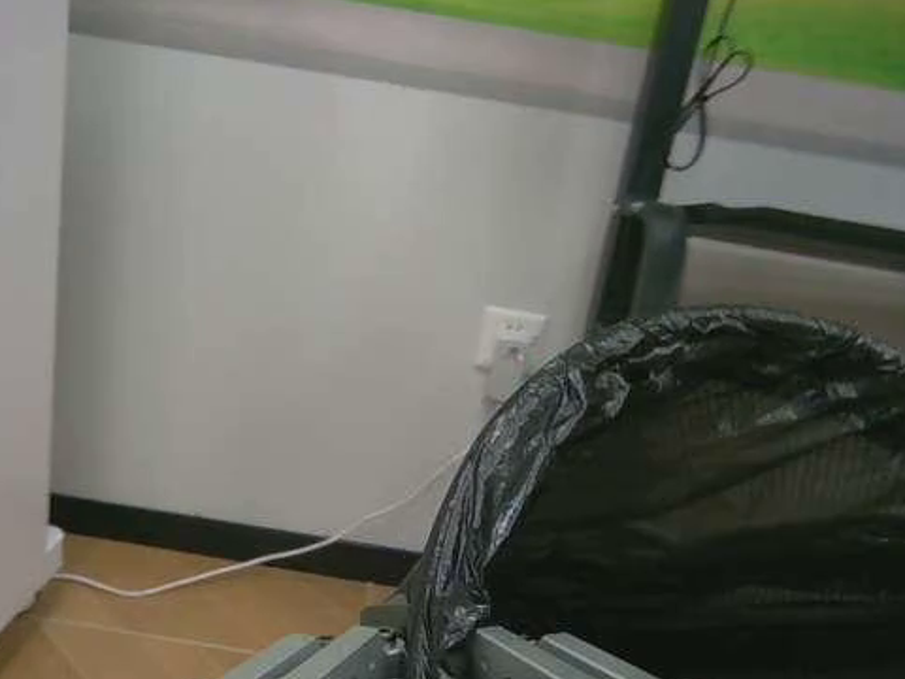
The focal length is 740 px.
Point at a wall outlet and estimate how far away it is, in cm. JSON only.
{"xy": [508, 325], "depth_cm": 100.5}
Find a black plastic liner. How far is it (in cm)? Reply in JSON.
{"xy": [728, 495], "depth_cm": 24.7}
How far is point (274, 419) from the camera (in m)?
1.06
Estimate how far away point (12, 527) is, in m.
0.76
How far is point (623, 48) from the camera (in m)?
0.91
